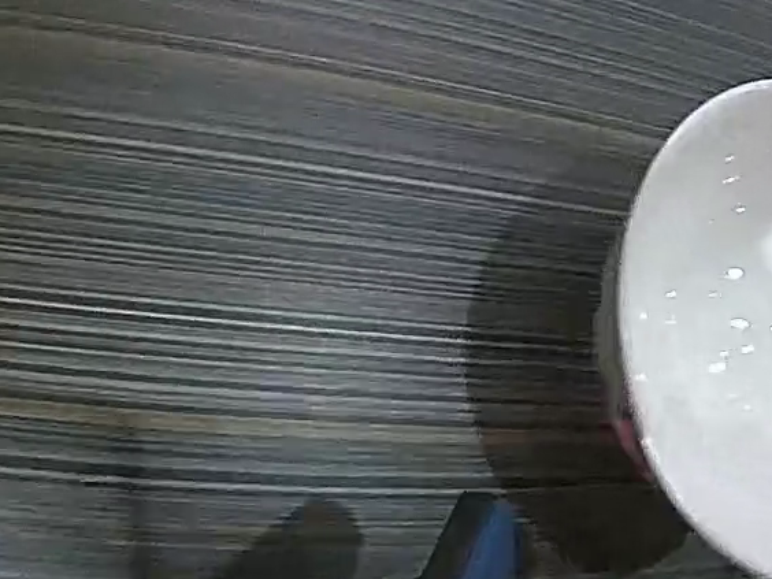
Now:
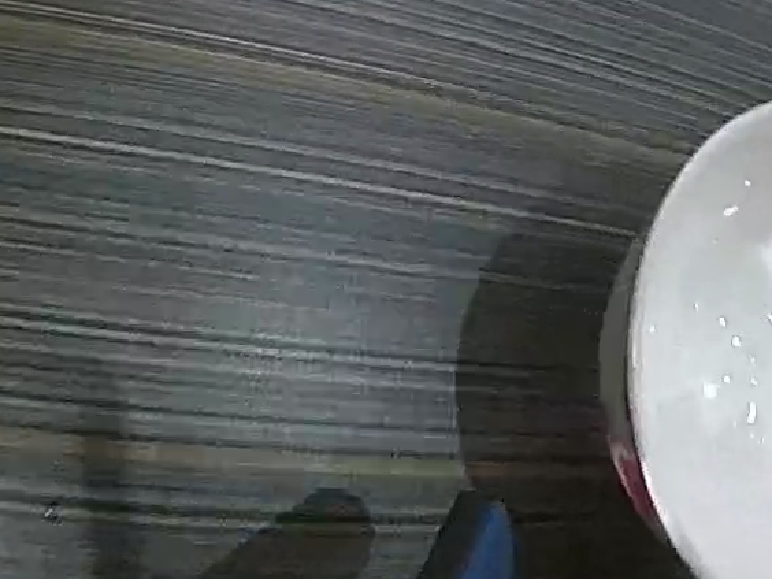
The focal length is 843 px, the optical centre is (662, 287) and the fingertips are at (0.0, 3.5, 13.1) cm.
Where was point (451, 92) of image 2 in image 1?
[457, 91]
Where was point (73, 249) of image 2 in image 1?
[101, 237]
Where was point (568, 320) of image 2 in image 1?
[574, 297]
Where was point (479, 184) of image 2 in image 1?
[486, 173]
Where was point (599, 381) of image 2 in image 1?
[598, 358]
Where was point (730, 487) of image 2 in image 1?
[729, 466]
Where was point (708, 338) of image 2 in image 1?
[699, 320]
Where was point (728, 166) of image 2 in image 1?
[707, 149]
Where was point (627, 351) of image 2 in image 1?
[619, 333]
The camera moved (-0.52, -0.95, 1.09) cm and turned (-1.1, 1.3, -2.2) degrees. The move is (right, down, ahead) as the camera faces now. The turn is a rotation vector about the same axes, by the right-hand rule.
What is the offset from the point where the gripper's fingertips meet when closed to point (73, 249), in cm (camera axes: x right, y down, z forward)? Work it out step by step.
Match in image 1: (101, 237)
Lens distortion: too large to triangulate
Estimated depth ≈ 12.1 cm
Right of the camera ≈ -10.3 cm
Down from the camera ≈ -0.7 cm
Offset = (right, down, depth) - fingertips = (-10.3, -0.7, 12.1) - (0.0, 3.5, 13.1) = (-10.3, -4.2, -1.0) cm
Between the fingers? no
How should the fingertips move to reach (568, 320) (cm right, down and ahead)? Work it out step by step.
Match in image 1: (574, 297)
Lens distortion: small
Without the rotation = (574, 297) rotated by (1.1, -1.3, 2.2) degrees = (555, 277)
Shift in y = 277 - 320 = -43 px
Pixels from centre = 277 - 287 = -10 px
Depth = (focal length × move down - pixels from centre × move ahead) / shift = (843 × (-0.95) - (-10) × 1.09) / (-43) = (-800.85 - (-10.9)) / (-43) = -789.95 / (-43) = 18.4 cm
Right of the camera = (x - centre x) × depth / focal length = (568 - 662) × 18.4 / 843 = -2.1 cm
Down from the camera = (y - centre y) × depth / focal length = (320 - 287) × 18.4 / 843 = 0.7 cm
Offset = (right, down, depth) - fingertips = (-2.1, 0.7, 18.4) - (0.0, 3.5, 13.1) = (-2.1, -2.8, 5.3) cm
Between the fingers? no
